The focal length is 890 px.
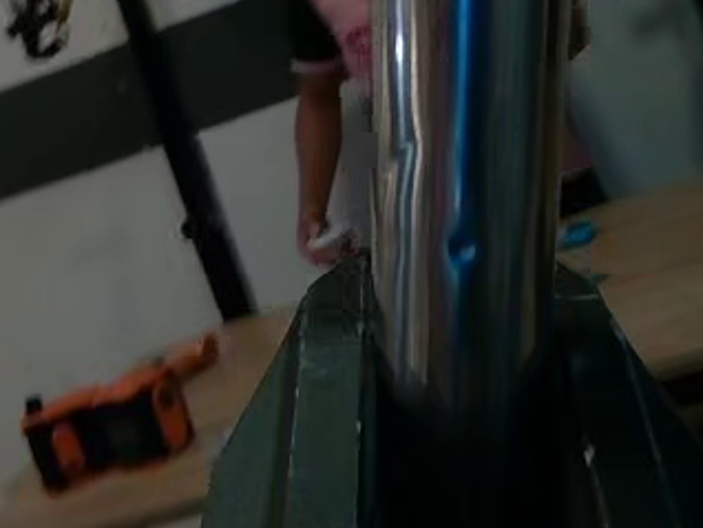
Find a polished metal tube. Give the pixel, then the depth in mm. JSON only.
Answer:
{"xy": [478, 14], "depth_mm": 71}

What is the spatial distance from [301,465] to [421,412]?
0.043ft

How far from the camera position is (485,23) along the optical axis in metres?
0.071

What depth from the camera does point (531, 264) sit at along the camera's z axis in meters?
0.076

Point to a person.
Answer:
(337, 60)

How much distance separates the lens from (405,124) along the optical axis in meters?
0.075

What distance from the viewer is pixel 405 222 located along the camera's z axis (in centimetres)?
7.6

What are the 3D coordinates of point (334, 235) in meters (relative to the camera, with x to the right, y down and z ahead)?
(-0.026, -0.047, 1.360)

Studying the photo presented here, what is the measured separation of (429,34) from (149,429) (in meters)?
0.815

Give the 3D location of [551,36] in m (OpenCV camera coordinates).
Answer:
(0.017, -0.019, 0.073)

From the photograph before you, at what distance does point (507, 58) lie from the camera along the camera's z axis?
7.2 cm

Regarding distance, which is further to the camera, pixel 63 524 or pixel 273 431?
pixel 63 524

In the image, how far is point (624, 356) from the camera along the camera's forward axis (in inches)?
3.12

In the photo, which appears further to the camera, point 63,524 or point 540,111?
point 63,524

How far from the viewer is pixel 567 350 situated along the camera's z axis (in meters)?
0.079

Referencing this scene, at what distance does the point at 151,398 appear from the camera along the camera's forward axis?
84.4 centimetres

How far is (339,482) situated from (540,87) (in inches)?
1.41
